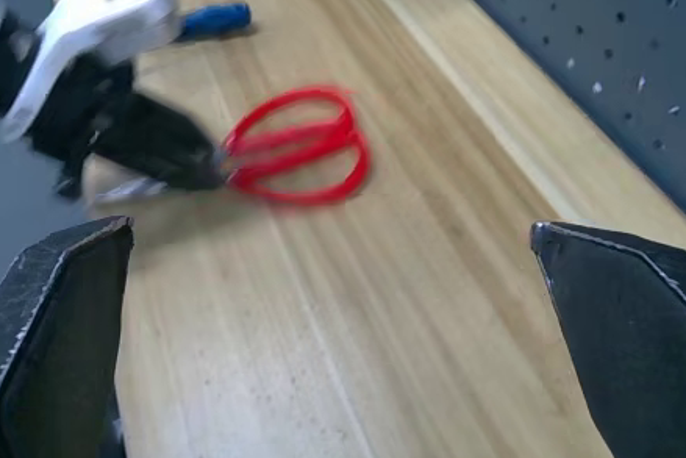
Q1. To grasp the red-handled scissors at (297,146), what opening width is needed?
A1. 75 mm

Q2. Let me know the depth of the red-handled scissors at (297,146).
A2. 350 mm

